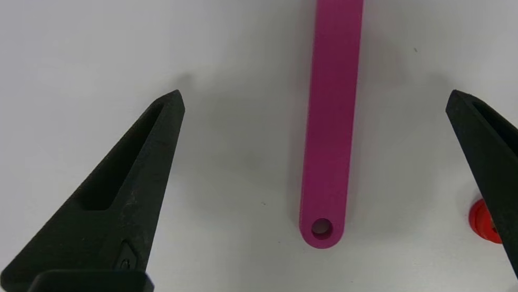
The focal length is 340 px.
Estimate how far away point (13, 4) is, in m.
0.140
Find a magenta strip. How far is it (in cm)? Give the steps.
Position in the image: (332, 87)
Edges: (310, 85), (356, 89)
Size in the image = sqrt((356 - 310)**2 + (89 - 85)**2) = 46 px
Real size ~ 1.8 cm
Distance from the camera = focal length * real size / size in the image = 340 * 1.8 / 46 = 13.3 cm
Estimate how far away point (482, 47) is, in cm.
14.3
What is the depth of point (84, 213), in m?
0.072
